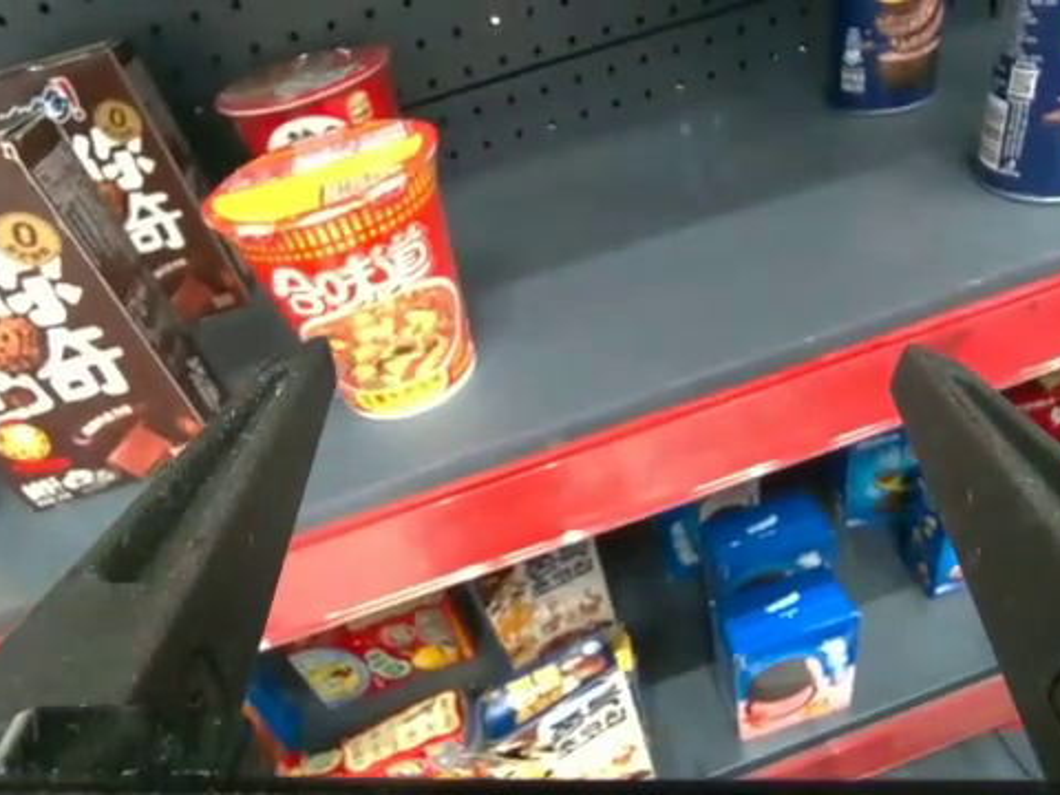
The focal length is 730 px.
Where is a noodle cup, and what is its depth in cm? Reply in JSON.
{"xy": [347, 263], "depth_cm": 26.0}
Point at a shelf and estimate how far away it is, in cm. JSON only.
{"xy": [736, 244], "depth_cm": 38.0}
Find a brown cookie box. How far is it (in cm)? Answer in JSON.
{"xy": [3, 310], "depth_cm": 26.2}
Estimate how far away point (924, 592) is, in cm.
63.1
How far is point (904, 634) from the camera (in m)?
0.61
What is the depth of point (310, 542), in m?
0.29
